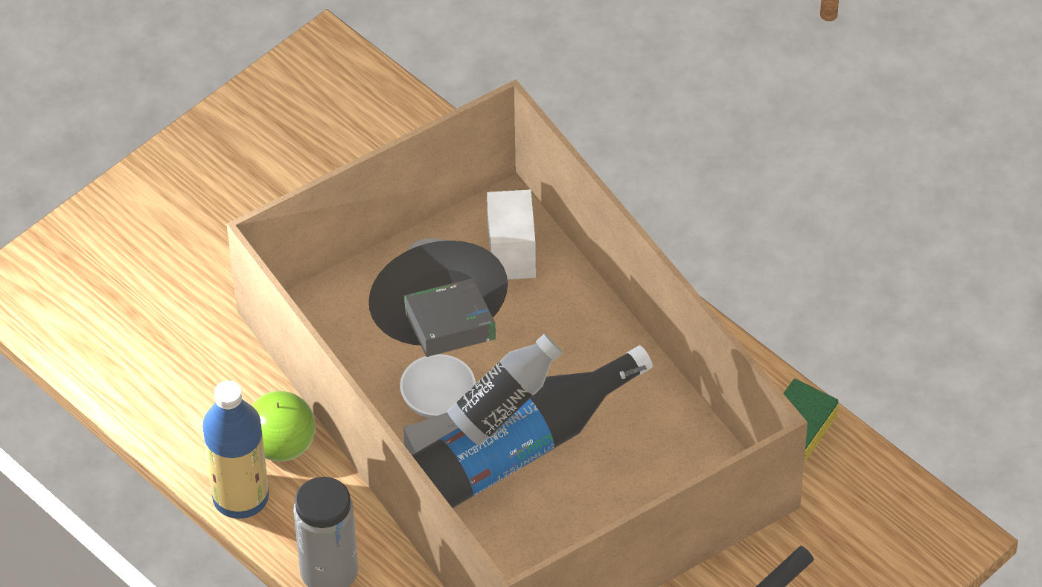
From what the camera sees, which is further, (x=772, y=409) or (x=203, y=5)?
(x=203, y=5)

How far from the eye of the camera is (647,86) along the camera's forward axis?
19.389ft

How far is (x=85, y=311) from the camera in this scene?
4.51 meters

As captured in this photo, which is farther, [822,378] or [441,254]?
[822,378]

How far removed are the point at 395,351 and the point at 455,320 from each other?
16.9cm

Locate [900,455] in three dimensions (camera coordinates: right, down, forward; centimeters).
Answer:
(44.0, 18.8, 437.2)

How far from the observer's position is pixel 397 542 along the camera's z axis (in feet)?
14.13

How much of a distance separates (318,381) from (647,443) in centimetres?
39.0

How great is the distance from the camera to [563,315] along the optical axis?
14.751 ft

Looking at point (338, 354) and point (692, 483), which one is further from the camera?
point (338, 354)

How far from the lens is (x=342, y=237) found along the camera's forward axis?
4.51 meters

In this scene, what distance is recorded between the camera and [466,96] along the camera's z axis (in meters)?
5.90

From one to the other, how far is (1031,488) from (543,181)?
1210mm

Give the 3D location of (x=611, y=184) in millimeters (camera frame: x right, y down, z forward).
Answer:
(139, -168, 5791)

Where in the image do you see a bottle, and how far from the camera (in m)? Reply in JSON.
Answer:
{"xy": [525, 430], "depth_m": 4.277}

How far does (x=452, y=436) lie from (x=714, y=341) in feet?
1.05

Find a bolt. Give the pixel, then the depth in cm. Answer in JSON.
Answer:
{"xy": [632, 371], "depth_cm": 432.8}

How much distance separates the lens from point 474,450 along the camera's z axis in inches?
167.83

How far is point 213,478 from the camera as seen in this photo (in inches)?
168.65
